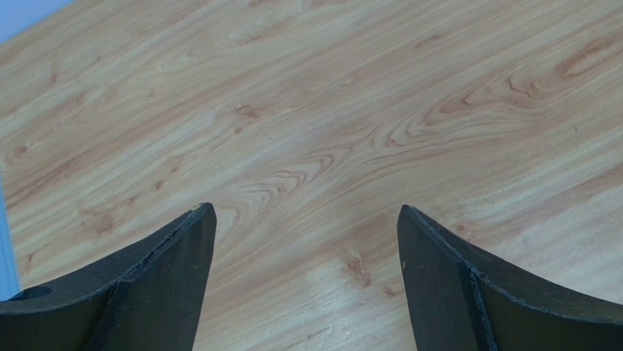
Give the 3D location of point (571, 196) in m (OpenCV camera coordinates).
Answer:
(0.205, 0.017, 0.333)

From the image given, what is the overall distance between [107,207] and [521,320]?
17.01 inches

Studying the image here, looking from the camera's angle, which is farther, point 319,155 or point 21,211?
point 21,211

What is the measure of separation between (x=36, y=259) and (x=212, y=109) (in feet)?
0.782

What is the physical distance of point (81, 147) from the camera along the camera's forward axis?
447 mm

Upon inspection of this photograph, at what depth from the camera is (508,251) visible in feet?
1.101

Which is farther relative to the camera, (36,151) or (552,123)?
(36,151)

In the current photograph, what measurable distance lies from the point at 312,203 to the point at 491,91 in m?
0.184

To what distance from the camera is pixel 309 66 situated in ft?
1.339

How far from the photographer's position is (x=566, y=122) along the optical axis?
346 mm

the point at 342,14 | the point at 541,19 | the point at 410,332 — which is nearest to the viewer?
the point at 410,332

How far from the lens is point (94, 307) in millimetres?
67

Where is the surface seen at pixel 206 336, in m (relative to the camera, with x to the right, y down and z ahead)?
(-0.092, 0.142, 0.375)

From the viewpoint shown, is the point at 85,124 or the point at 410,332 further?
the point at 85,124

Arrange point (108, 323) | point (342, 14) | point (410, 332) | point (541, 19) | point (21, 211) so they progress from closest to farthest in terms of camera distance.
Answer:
point (108, 323) < point (410, 332) < point (541, 19) < point (342, 14) < point (21, 211)

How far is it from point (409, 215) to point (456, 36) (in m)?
0.302

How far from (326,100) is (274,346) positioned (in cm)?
22.2

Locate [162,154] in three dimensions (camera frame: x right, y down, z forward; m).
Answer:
(-0.150, -0.022, 0.423)

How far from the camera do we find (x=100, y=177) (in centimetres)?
43.4

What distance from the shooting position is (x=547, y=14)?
367mm

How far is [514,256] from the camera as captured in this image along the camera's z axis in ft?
1.095

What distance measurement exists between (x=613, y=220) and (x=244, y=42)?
1.186 feet

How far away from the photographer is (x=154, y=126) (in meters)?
0.432
